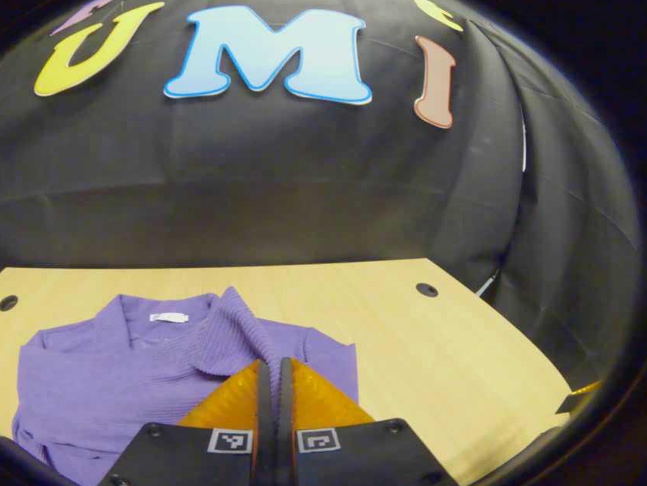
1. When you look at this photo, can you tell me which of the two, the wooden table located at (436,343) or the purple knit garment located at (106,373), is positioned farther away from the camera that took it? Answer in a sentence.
The farther one is the wooden table.
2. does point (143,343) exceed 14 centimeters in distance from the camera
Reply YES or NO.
YES
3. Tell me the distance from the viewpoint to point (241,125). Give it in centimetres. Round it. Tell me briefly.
Roughly 36 centimeters.
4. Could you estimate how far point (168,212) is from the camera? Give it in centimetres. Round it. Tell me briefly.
Approximately 38 centimeters.
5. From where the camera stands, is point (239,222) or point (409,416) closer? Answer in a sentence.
The closer one is point (409,416).
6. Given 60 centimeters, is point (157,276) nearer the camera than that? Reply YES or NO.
YES
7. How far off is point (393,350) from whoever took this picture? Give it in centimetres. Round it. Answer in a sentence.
Point (393,350) sits about 31 centimeters away.
